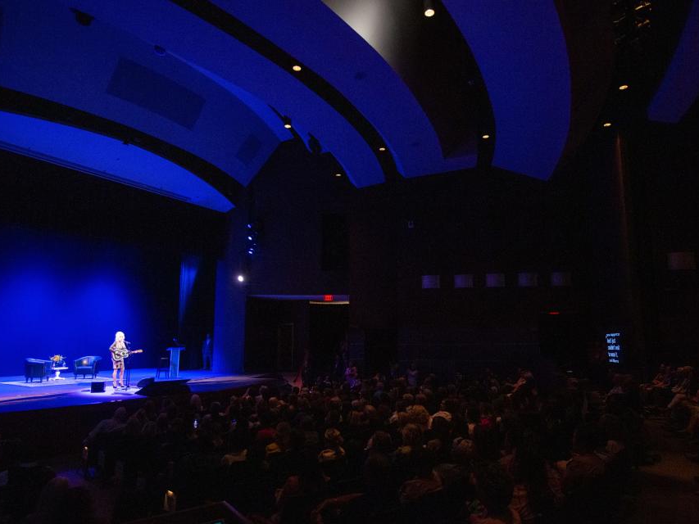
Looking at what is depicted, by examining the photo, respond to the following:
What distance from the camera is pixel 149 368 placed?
17824mm

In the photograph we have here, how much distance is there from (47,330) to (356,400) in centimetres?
1269

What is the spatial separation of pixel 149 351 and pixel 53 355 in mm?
3387

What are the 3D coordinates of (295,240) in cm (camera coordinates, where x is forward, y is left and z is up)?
(1697, 199, 80)

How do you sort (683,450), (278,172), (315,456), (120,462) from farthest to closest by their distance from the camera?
(278,172) > (683,450) > (120,462) > (315,456)

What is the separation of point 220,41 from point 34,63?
4641 millimetres

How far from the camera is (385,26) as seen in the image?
885 cm

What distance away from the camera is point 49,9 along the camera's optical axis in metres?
9.57

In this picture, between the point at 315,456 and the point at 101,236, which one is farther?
the point at 101,236

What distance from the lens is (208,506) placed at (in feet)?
4.53

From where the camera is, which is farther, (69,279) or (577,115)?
(69,279)

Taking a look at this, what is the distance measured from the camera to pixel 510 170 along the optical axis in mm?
14361

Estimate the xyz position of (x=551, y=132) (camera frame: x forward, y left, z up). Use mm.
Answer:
(11299, -4992, 3214)

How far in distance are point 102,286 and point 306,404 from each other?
12669 millimetres

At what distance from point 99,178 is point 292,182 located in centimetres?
631

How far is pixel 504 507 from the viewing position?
3.03 meters

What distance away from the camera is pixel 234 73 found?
34.3 ft

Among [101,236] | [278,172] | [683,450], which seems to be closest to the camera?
[683,450]

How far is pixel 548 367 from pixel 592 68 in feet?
25.8

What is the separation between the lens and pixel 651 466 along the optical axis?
653 centimetres

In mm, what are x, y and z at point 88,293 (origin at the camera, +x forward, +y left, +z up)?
(16071, 9055, -1094)

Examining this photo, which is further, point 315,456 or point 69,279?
point 69,279

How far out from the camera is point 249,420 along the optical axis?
6.47 metres
